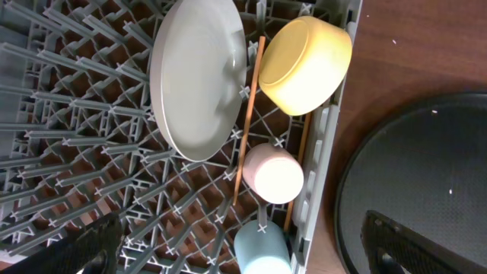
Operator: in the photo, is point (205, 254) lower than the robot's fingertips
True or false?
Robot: True.
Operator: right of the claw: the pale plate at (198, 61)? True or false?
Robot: False.
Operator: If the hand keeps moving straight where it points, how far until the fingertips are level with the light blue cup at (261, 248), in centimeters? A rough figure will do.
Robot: 14 cm.
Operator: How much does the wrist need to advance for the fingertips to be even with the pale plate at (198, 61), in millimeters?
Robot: 225 mm.
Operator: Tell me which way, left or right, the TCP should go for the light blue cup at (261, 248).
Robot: Right.
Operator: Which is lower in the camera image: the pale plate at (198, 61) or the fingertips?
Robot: The fingertips.
